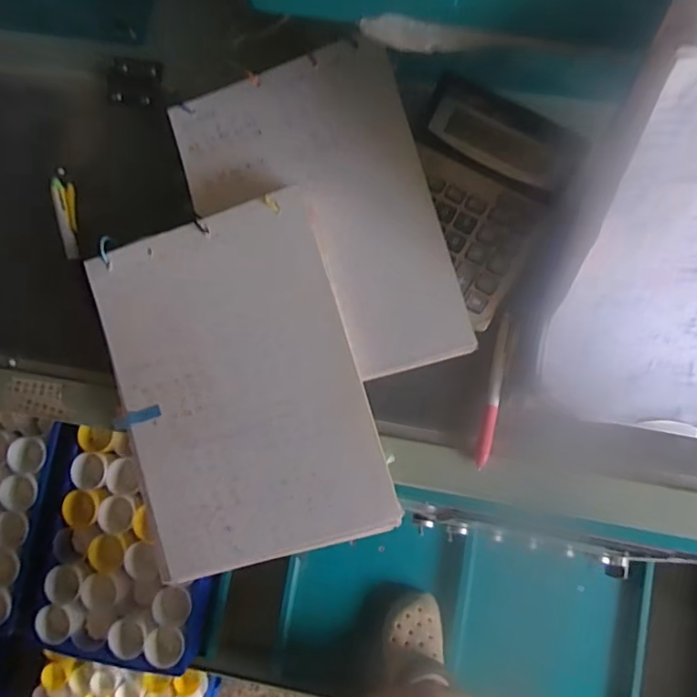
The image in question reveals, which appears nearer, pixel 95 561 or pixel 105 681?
pixel 95 561

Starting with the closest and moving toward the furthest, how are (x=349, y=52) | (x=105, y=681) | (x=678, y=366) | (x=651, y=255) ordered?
(x=651, y=255), (x=678, y=366), (x=349, y=52), (x=105, y=681)

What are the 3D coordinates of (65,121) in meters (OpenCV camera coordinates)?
(-0.280, -0.225, 0.536)

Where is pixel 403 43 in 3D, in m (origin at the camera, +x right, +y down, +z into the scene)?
(0.035, -0.196, 0.348)

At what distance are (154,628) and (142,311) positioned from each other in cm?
62.1

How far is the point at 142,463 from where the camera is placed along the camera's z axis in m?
0.459

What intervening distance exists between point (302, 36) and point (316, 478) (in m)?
0.412

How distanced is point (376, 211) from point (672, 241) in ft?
0.716

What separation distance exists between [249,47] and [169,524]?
440mm

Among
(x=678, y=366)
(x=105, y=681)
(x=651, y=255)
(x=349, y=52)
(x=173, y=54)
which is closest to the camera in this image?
(x=651, y=255)

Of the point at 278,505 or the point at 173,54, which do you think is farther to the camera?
the point at 173,54

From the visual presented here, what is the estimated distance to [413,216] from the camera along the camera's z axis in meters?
0.454

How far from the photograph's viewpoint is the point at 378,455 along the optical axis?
17.40 inches

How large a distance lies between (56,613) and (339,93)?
2.871 feet

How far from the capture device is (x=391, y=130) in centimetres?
47.0

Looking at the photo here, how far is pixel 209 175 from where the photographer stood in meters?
0.489

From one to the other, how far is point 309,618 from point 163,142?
2.578ft

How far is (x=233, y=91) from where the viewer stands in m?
0.489

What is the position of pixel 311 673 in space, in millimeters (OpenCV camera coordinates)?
(-62, 549, 905)

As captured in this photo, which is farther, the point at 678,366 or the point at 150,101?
the point at 150,101

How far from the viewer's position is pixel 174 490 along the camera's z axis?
45.6cm

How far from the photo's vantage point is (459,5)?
11.94 inches

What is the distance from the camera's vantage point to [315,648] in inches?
36.10
